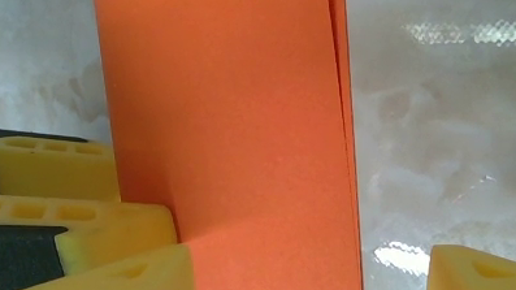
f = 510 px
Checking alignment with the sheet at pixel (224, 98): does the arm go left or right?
left
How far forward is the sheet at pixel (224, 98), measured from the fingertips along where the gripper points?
2.5 inches
